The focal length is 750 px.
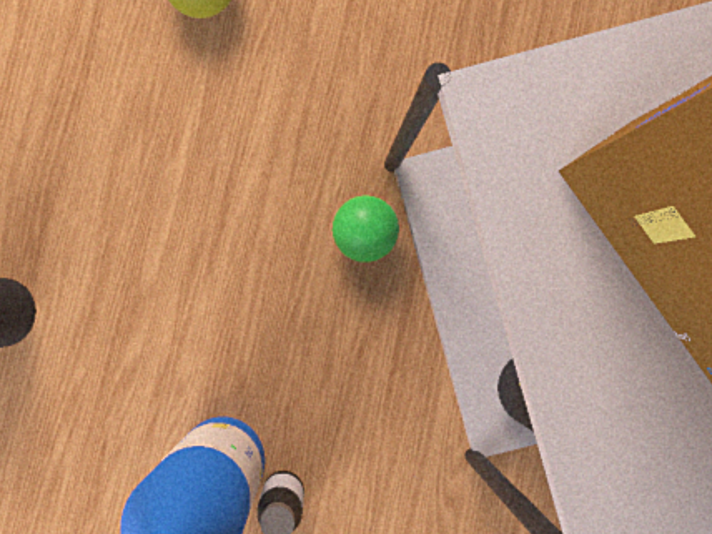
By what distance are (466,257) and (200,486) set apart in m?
0.371

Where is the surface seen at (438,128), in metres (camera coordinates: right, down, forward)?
(0.086, -0.145, 0.799)

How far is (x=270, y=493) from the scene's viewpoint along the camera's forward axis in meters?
0.697

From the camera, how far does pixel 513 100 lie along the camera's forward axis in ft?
1.570

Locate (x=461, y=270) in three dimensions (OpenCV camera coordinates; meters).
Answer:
(0.106, 0.003, 0.778)

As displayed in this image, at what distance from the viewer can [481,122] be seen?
477 mm

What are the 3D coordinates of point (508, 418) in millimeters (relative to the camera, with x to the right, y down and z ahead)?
(150, 151, 774)

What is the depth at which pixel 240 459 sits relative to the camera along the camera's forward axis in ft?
2.104

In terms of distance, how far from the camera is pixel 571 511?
470 mm

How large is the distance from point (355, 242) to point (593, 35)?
1.025 feet

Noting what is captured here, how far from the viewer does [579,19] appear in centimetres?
81.0

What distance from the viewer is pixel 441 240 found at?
0.778 m

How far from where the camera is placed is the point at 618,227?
45.0cm

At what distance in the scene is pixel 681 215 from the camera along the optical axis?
37.6 centimetres
